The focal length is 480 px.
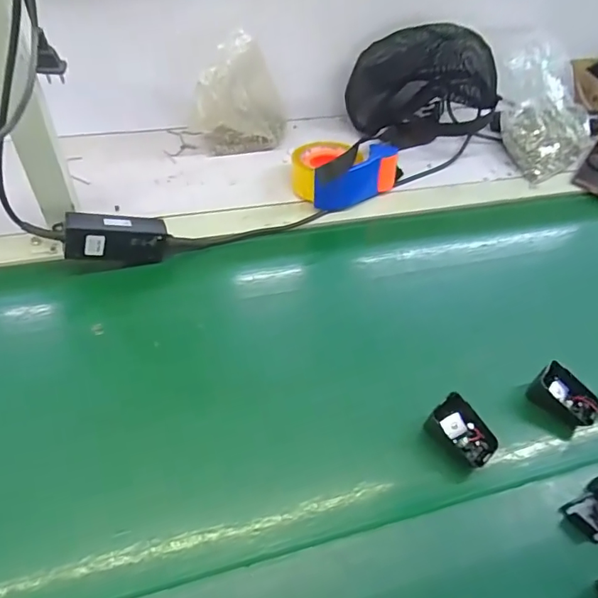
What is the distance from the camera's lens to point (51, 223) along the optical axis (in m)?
0.576

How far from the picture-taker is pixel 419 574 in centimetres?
42.1

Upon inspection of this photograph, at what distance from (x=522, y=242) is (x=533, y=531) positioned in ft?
1.364

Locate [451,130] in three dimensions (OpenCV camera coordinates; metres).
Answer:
(0.271, -0.298, 0.855)

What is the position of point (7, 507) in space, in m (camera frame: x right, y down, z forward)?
(-0.346, 0.248, 0.575)

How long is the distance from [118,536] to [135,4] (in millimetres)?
730

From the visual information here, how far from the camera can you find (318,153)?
743 millimetres

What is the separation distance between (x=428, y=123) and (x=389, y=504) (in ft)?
2.261

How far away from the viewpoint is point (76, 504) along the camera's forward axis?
61.8 centimetres

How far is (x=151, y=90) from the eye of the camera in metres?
0.728

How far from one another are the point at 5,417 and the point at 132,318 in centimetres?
19.4

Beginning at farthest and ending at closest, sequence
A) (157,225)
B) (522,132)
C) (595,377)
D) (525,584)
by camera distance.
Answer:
1. (595,377)
2. (522,132)
3. (157,225)
4. (525,584)

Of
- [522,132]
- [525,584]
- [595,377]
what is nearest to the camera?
[525,584]

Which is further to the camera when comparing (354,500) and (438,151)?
(438,151)

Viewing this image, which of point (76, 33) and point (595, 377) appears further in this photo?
point (595, 377)

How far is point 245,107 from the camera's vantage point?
75.1 centimetres

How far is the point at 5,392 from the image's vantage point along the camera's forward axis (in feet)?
1.970

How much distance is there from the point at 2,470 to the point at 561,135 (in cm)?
95.9

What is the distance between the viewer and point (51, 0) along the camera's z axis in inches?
25.11

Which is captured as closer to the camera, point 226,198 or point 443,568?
point 443,568

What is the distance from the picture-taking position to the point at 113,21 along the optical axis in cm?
68.1

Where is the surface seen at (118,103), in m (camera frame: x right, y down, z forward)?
(-0.267, -0.289, 0.714)

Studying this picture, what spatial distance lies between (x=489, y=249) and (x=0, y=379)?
0.672 m
